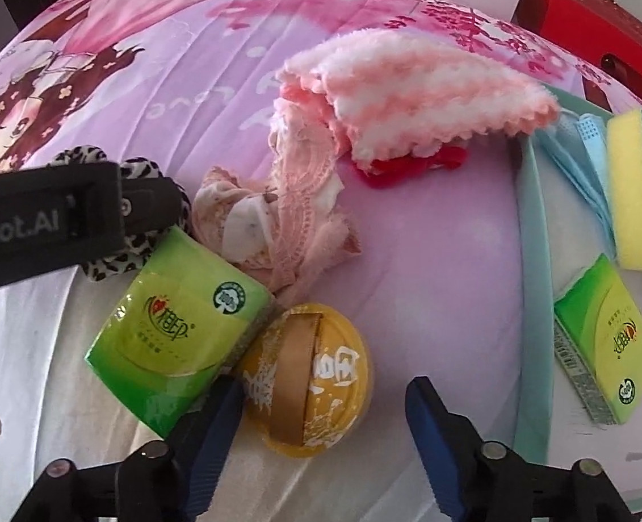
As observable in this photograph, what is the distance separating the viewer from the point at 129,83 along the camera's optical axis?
19.7cm

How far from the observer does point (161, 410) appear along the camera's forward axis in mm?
99

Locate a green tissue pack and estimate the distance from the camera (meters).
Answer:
(179, 337), 0.106 meters

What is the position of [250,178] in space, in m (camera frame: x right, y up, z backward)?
(-0.033, 0.039, -0.160)

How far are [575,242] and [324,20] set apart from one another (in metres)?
0.233

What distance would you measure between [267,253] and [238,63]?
156mm

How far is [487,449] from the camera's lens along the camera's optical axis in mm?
70

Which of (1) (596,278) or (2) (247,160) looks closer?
(1) (596,278)

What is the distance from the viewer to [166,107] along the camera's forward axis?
0.603 feet

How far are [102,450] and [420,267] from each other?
157mm

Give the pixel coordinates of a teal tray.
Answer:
(532,287)

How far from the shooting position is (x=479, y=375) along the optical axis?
124 mm

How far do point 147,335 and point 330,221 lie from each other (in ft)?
0.240

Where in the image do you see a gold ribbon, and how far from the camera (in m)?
(308, 371), 0.105 m

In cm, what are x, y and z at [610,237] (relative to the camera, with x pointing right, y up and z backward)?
(15.6, 1.7, -14.1)

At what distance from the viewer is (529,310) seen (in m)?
0.128

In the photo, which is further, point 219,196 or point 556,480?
point 219,196

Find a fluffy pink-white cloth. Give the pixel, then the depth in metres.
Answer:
[417, 82], 0.123 metres

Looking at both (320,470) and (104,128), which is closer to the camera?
(320,470)

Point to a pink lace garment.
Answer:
(286, 217)

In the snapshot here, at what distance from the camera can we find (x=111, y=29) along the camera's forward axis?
0.243 metres

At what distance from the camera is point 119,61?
21.2 cm
